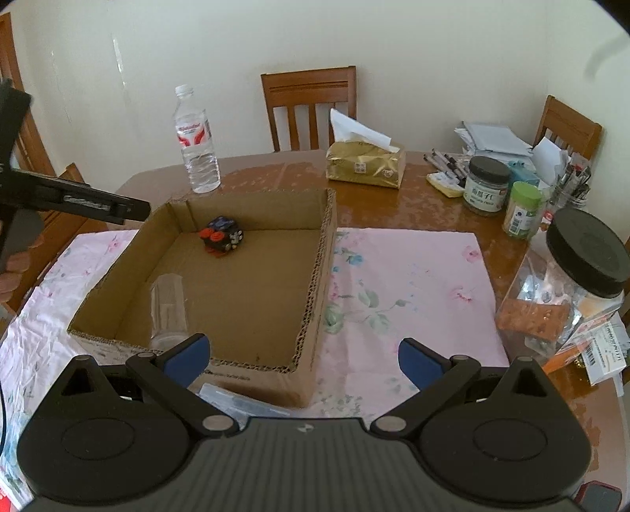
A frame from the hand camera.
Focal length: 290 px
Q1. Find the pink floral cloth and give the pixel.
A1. [414, 284]

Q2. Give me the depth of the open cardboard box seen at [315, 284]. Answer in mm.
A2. 235 mm

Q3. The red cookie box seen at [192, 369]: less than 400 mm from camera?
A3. I'd need a view that shows the red cookie box, and this one doesn't.

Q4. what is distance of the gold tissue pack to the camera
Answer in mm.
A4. 461 mm

